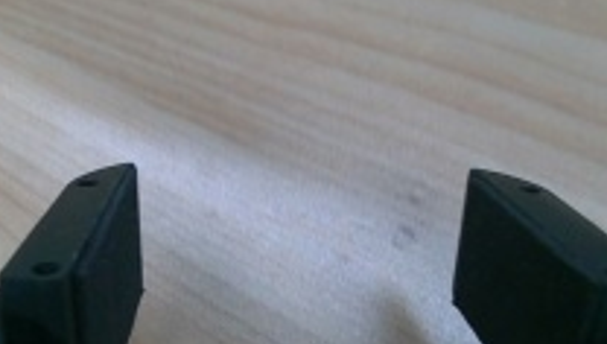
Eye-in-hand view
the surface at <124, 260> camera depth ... 3 inches
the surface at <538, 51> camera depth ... 6 inches
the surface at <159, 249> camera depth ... 5 inches
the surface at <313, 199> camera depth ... 5 inches
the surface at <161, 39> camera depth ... 6 inches
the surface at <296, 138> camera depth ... 5 inches
